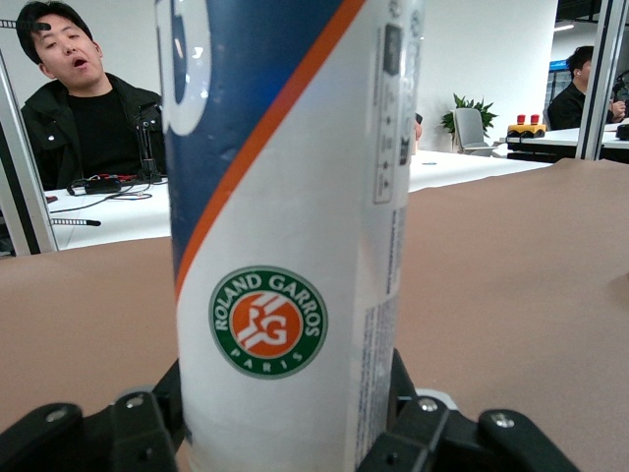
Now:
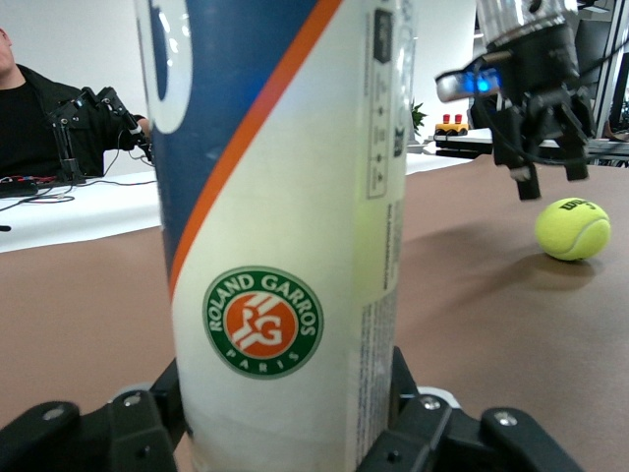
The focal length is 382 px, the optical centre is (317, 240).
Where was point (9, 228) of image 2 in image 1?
[99, 223]
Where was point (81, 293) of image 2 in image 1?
[158, 287]
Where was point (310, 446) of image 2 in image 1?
moved
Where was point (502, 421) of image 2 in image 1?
on the gripper
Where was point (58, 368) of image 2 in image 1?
[139, 359]
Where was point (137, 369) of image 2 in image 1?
hidden
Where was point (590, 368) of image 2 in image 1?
out of view
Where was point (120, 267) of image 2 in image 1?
hidden
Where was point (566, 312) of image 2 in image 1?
out of view
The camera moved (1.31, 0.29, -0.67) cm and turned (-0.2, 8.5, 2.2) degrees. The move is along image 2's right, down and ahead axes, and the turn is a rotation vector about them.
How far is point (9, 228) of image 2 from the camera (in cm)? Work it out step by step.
Match in image 1: (99, 223)
Lens distortion: small
Without the rotation = (99, 223) rotated by (0.2, -8.5, -2.2) degrees = (16, 230)
Shift in x = 16 - 9 = 7 px, too small to triangulate
Estimated depth ≈ 48.1 cm
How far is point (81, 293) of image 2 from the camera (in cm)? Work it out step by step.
Match in image 1: (158, 287)
Lens distortion: small
Without the rotation = (158, 287) rotated by (0.2, -8.5, -2.2) degrees = (89, 297)
Shift in x = 89 - 81 = 8 px, too small to triangulate
Estimated depth ≈ 37.3 cm
